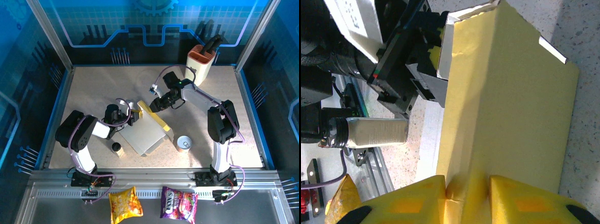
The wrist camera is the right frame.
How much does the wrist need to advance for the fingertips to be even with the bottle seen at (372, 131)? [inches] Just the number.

6.9

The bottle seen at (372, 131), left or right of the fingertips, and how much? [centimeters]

left by 13.5

